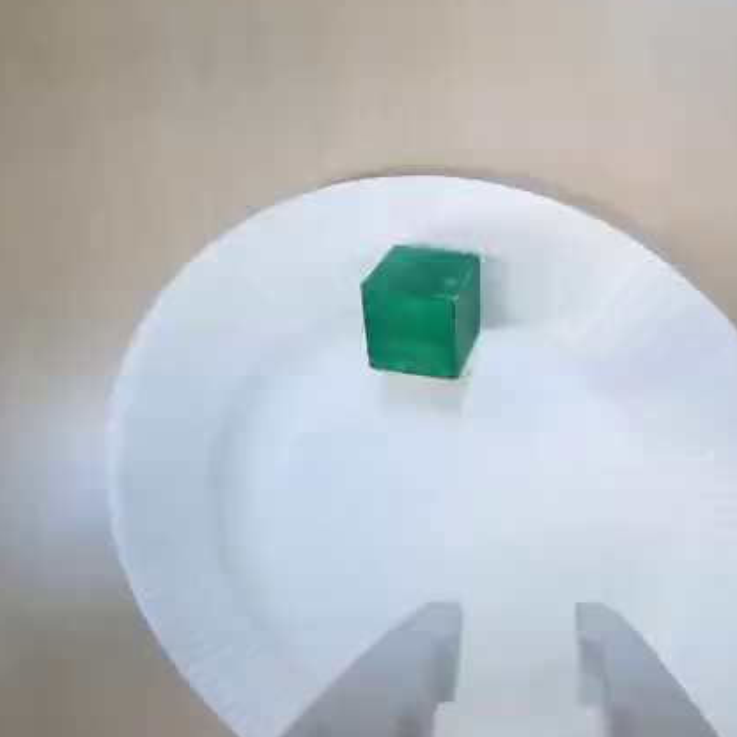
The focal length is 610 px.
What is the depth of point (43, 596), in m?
0.213
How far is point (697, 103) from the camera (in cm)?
13.2
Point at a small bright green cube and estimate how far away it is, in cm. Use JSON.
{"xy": [420, 309], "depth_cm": 12.7}
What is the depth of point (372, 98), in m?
0.145
